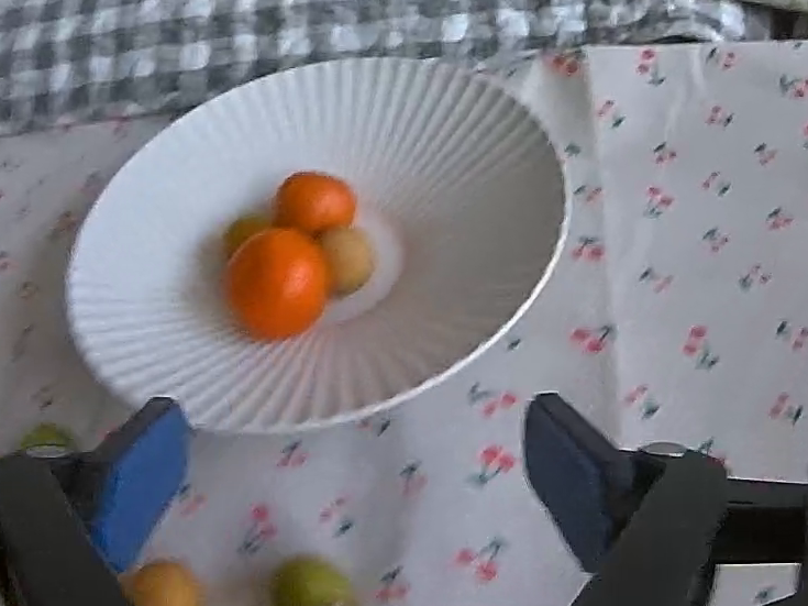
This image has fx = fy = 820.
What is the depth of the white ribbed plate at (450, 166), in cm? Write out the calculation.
Physical span ~ 20.9 cm
Edge pixels: (72, 333), (559, 159)
Apparent span = sqrt((559 - 72)**2 + (333 - 159)**2) = 517 px
Distance = focal length * physical span / apparent span = 820 * 20.9 / 517 = 33.1 cm
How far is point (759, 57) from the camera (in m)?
0.368
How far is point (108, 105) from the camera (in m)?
0.477
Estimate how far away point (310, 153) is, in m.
0.397
